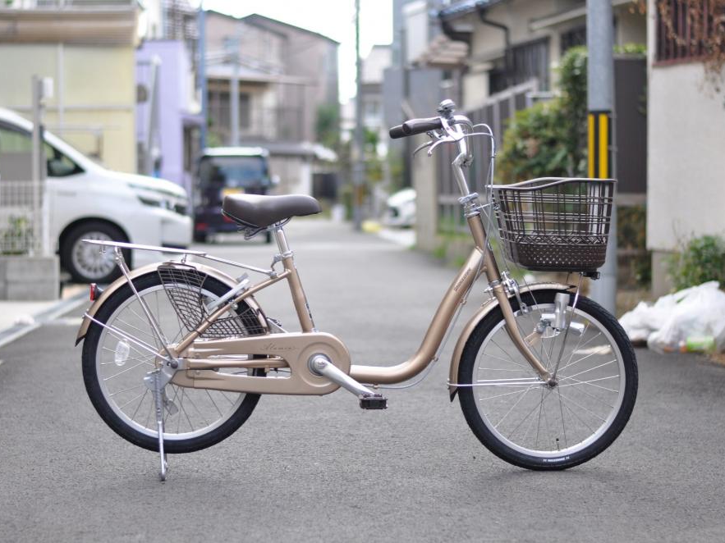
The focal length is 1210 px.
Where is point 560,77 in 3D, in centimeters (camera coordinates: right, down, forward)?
(199, -196, 1216)

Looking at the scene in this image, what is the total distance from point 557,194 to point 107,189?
374 inches

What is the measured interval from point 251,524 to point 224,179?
2198cm

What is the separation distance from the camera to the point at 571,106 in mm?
12182

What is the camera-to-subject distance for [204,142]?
1545 inches

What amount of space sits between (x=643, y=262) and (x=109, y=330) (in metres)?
7.96

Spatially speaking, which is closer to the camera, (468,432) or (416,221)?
(468,432)

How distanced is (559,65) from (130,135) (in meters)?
9.58

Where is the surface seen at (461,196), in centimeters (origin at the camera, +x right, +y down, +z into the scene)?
(39, -30, 478)

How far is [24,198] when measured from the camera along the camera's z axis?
1171 cm

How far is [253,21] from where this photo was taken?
6139 centimetres

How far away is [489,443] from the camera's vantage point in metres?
4.72

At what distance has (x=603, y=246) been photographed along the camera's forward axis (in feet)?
14.9

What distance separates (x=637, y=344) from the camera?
862 centimetres

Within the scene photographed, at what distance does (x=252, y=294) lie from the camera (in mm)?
4618

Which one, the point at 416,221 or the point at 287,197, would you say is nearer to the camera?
the point at 287,197

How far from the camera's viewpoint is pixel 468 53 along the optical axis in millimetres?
21032

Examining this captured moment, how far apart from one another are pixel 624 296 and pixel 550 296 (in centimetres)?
602

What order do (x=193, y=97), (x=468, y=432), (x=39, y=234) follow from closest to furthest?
1. (x=468, y=432)
2. (x=39, y=234)
3. (x=193, y=97)

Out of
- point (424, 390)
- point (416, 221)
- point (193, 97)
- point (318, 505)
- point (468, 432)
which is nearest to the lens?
point (318, 505)

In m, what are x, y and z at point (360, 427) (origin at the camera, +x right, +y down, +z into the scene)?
(-0.01, 0.73, 5.63)

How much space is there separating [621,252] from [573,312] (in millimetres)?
7428

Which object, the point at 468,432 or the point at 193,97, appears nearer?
the point at 468,432
